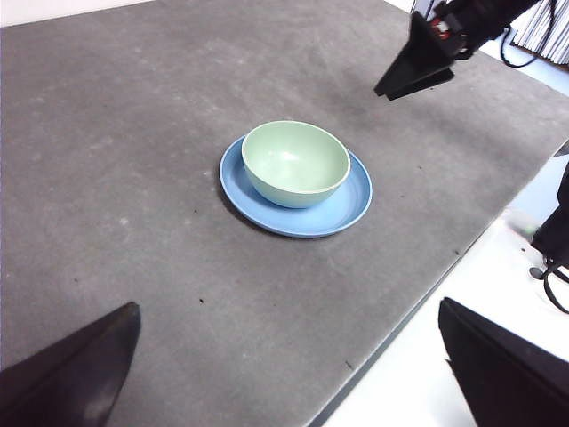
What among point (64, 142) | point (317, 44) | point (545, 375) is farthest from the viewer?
point (317, 44)

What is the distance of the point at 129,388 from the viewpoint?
343 millimetres

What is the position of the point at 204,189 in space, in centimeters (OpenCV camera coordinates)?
(-11.0, -3.0, 51.2)

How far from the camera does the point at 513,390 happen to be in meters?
0.087

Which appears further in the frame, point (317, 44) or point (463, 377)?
point (317, 44)

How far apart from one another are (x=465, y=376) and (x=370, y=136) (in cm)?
57.6

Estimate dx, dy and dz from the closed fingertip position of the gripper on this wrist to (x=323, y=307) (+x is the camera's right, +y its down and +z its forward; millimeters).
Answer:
(33, 69, 302)

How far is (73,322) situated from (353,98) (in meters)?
0.558

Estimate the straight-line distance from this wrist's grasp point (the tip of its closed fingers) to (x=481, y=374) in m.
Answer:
0.052

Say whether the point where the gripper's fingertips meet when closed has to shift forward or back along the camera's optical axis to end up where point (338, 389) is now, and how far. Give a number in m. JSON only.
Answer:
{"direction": "forward", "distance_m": 0.249}

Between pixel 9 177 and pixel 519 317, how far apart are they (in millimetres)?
609

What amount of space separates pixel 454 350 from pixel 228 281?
13.29 inches

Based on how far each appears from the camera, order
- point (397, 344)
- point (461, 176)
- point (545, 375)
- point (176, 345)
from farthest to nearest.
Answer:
1. point (461, 176)
2. point (397, 344)
3. point (176, 345)
4. point (545, 375)

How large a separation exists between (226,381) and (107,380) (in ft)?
0.909

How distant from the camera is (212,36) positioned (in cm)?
78.5

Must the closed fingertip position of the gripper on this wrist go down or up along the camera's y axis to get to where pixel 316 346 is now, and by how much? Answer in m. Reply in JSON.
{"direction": "down", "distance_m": 0.100}

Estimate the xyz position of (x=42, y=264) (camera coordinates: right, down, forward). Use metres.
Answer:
(-0.249, 0.051, 0.406)

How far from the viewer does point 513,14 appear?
0.444m

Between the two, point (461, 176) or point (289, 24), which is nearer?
point (461, 176)

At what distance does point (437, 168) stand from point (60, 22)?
699 mm

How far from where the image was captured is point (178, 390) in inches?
13.69

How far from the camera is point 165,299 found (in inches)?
15.82

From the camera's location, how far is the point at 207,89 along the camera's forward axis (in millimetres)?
664

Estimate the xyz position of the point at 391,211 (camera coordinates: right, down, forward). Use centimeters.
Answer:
(13.5, -0.4, 54.3)

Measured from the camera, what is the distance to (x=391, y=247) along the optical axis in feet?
1.636

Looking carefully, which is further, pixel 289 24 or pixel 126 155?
pixel 289 24

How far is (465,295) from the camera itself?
46.9 cm
